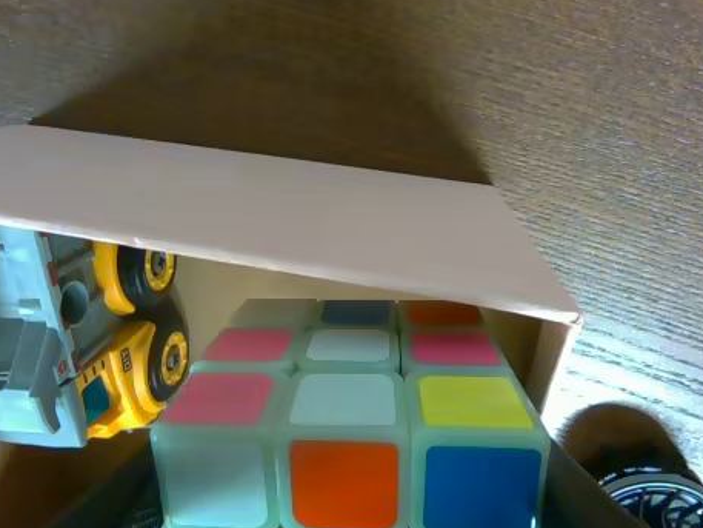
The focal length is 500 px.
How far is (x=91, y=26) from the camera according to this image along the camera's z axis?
7.01 inches

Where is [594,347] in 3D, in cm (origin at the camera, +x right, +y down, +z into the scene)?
(9.6, 3.3, 20.1)

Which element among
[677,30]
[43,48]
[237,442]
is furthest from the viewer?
[43,48]

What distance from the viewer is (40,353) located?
5.62 inches

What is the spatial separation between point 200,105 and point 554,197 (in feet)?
0.439

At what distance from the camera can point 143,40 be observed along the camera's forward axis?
17.8 centimetres

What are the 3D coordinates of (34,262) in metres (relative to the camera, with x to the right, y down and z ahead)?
(-0.091, 0.000, 0.138)

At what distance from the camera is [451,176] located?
0.184 meters

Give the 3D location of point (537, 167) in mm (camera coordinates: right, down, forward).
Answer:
(65, -34, 180)

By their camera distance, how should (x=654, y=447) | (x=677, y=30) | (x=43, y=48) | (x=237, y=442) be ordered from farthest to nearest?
(x=654, y=447), (x=43, y=48), (x=677, y=30), (x=237, y=442)

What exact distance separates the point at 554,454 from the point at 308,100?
0.460 feet

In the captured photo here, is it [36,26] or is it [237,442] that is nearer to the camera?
[237,442]

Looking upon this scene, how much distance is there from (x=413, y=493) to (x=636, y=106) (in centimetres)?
15.4

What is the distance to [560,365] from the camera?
3.57 inches

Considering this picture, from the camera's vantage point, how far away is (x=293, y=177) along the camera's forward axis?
6.17 inches

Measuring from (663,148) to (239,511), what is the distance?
0.574ft

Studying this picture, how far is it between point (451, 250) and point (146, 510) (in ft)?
0.247

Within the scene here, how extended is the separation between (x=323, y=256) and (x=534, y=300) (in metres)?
0.039

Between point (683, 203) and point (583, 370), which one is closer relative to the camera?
point (683, 203)

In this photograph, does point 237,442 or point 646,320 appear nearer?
point 237,442

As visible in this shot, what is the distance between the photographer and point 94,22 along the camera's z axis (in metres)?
0.177

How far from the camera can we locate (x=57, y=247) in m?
0.144

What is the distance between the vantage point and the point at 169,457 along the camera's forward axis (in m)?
0.074
